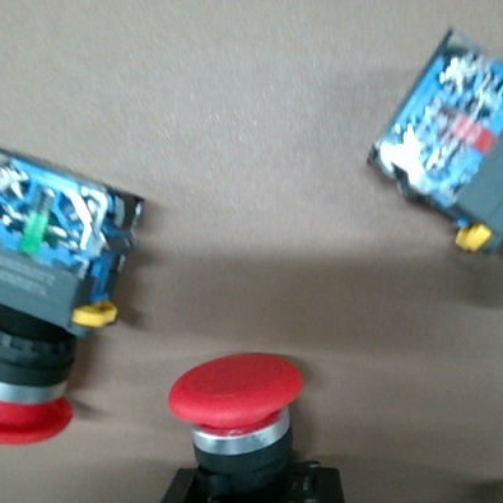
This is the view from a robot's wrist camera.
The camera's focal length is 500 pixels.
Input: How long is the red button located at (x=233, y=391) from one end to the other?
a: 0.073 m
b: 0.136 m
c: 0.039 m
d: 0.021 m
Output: c: 0.039 m
